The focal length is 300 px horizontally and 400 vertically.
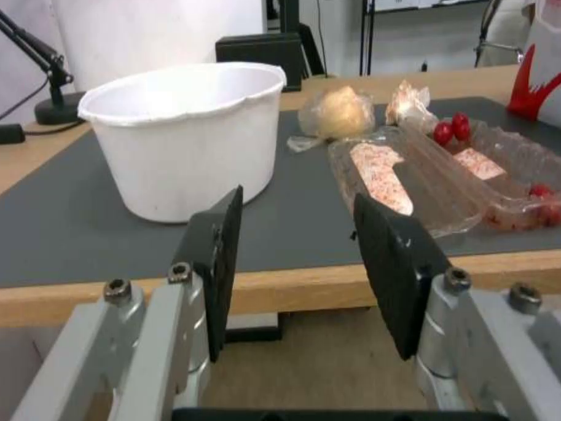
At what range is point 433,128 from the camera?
0.435 m

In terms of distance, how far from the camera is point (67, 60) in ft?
2.623

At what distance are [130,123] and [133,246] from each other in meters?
0.093

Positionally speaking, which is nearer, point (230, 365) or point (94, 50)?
point (94, 50)

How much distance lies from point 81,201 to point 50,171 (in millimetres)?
133

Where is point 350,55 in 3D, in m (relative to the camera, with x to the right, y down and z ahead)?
(0.672, -1.117, 2.876)

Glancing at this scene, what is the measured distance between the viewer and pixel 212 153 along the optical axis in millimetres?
277

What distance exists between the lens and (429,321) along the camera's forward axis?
83 mm

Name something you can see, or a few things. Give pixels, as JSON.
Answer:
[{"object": "clear hinged tray", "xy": [434, 171]}]

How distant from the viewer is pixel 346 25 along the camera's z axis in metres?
2.770

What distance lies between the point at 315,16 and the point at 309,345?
234.8 centimetres

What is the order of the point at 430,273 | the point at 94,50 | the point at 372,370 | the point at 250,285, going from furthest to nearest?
the point at 372,370 > the point at 94,50 > the point at 250,285 > the point at 430,273

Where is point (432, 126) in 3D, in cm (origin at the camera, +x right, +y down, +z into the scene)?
(22.1, -9.2, 43.5)

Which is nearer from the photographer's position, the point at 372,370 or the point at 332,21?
the point at 372,370

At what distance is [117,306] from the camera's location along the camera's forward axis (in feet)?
0.243

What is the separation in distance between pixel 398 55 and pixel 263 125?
10.027 feet

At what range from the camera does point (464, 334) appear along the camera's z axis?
0.072 metres

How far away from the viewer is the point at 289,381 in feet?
3.476
